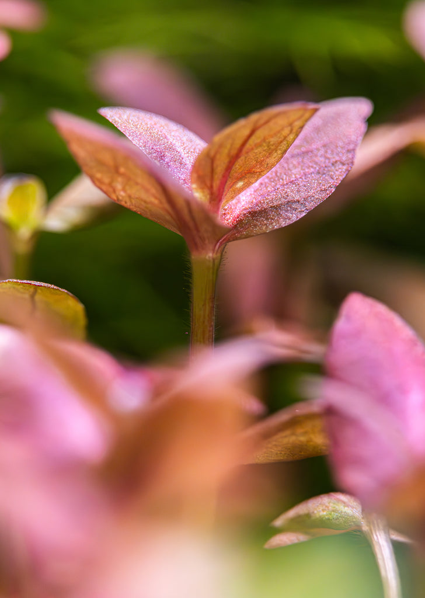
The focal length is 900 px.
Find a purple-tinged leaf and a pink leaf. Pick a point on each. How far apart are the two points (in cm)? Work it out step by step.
Purple-tinged leaf: at (139, 181), depth ≈ 6.7 cm
Pink leaf: at (302, 171), depth ≈ 7.3 cm
Difference across the image ≈ 1.3 cm
Depth difference = 7.3 - 6.7 = 0.6 cm
Total distance = √(difference across the image² + depth difference²) = √(1.3² + 0.6²) = 1.4 cm
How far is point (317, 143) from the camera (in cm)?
7.3
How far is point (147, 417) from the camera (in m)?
0.054
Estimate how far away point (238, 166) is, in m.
0.069
